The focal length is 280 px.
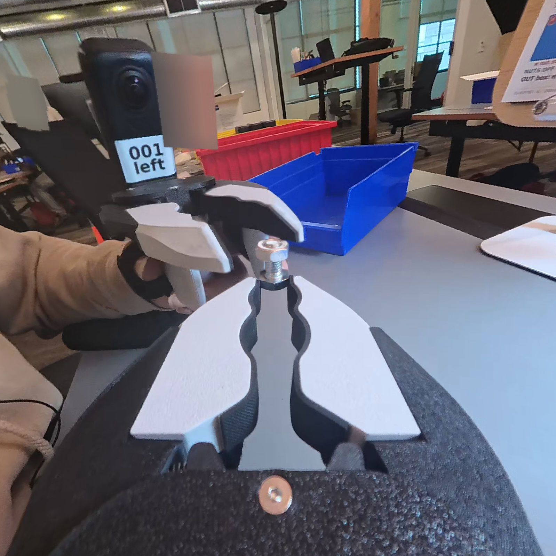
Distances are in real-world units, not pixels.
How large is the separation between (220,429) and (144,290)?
17.1cm

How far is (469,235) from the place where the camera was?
0.427m

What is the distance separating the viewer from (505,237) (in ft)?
1.311

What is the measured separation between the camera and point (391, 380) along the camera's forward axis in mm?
74

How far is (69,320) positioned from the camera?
0.342m

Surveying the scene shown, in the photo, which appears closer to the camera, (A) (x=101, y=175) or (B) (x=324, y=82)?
(A) (x=101, y=175)

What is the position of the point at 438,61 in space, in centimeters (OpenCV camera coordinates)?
(190.4, -254.6, 356.8)

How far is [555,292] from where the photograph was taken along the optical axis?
11.66 inches

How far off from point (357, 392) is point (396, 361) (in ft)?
0.059

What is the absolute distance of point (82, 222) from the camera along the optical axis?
3938 millimetres

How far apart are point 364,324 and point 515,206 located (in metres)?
0.555

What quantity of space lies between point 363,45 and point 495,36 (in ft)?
9.366

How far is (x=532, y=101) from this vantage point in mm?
321

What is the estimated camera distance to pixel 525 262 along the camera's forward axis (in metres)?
0.341

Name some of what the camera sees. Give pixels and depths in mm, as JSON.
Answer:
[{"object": "red bin", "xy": [267, 149], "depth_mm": 841}, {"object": "hex nut", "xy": [271, 250], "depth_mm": 120}, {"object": "silver bolt", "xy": [274, 271], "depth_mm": 125}, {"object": "white stand", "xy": [538, 250], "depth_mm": 360}, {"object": "grey table", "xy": [447, 326], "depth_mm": 280}]

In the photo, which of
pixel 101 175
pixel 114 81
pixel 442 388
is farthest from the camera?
pixel 101 175

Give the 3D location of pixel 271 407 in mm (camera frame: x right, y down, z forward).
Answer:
(-5, 112, 232)

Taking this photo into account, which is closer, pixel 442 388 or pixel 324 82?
pixel 442 388
